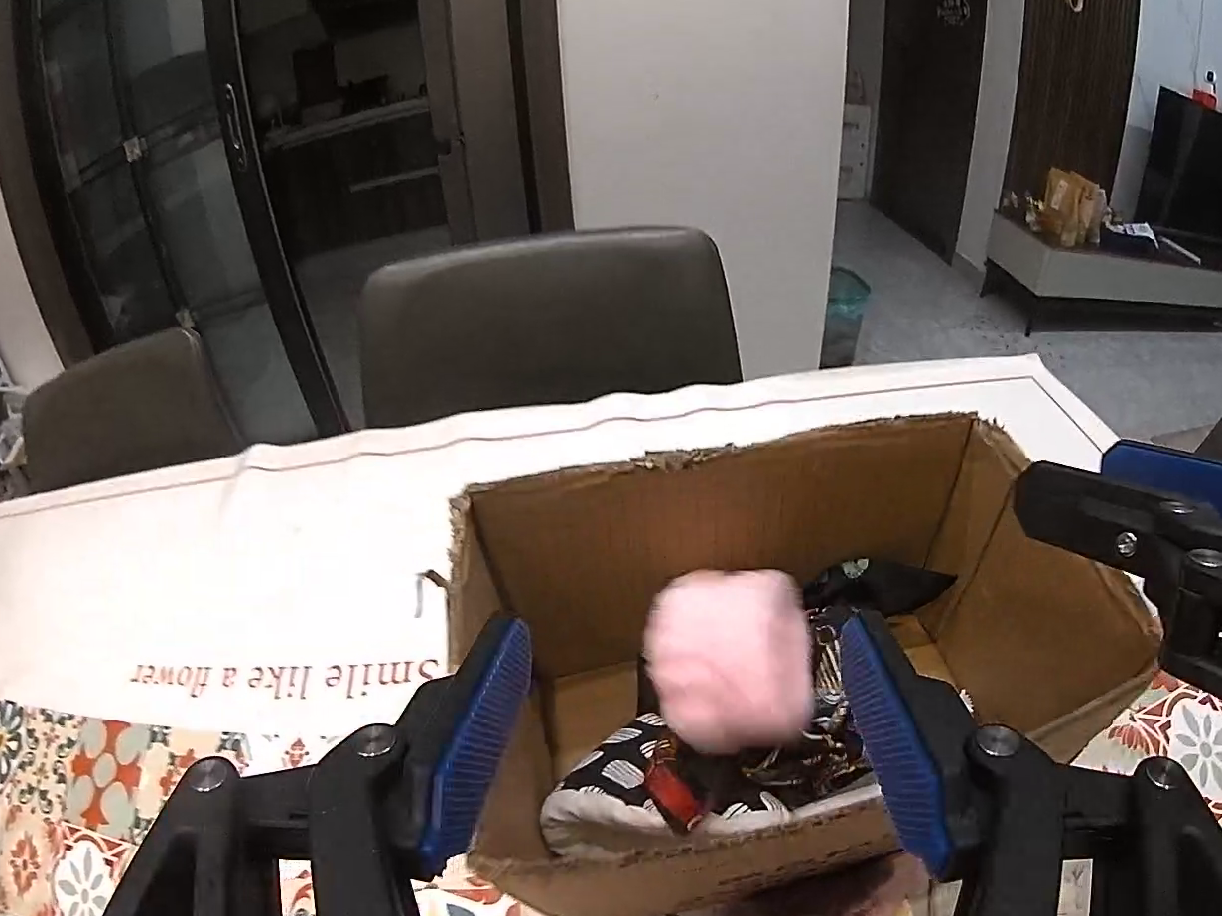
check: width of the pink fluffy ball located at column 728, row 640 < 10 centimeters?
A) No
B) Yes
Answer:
B)
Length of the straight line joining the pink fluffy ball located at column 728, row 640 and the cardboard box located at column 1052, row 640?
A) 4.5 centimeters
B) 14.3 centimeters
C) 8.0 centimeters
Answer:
B)
